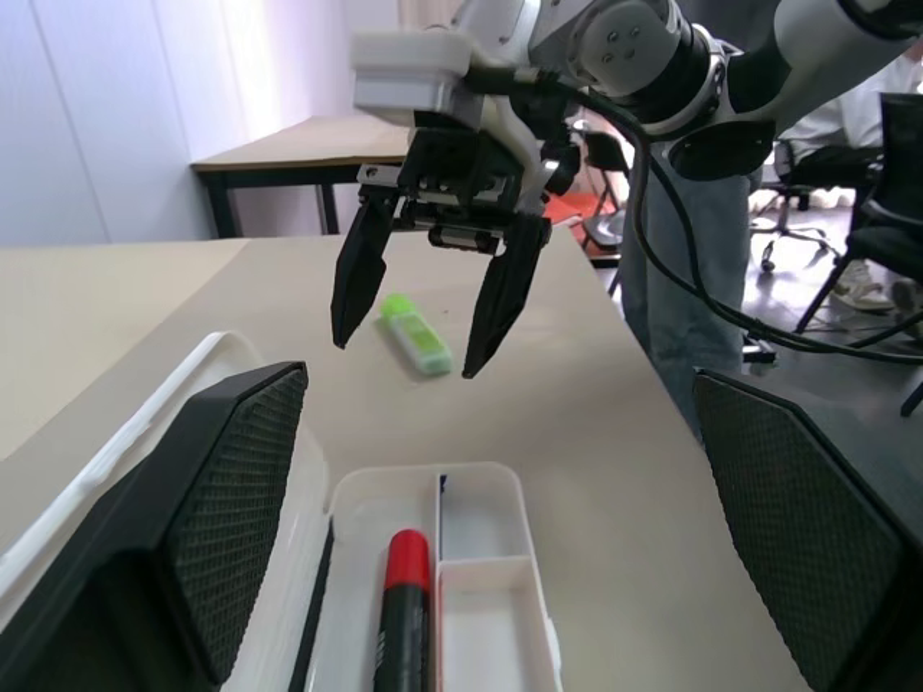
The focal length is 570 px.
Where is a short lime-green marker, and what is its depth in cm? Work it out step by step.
Pixel: (414, 329)
Endpoints: (399, 349), (429, 325)
Span in the image = √((429 - 399)² + (349 - 325)²) = 38 px
Physical span ≈ 2.9 cm
Distance = focal length × physical span / span in the image = 570 × 2.9 / 38 = 43.5 cm
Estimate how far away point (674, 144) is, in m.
0.342
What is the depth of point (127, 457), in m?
0.162
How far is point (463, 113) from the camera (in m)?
0.192
